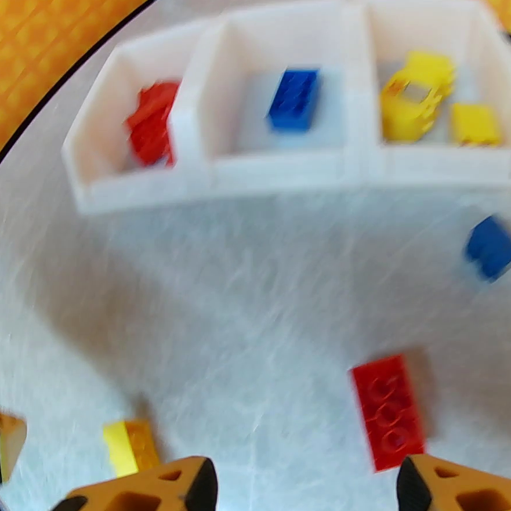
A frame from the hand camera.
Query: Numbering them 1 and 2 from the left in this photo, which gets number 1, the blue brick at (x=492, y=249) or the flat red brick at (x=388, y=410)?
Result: The flat red brick
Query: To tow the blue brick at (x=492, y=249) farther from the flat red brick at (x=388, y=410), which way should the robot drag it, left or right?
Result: Right
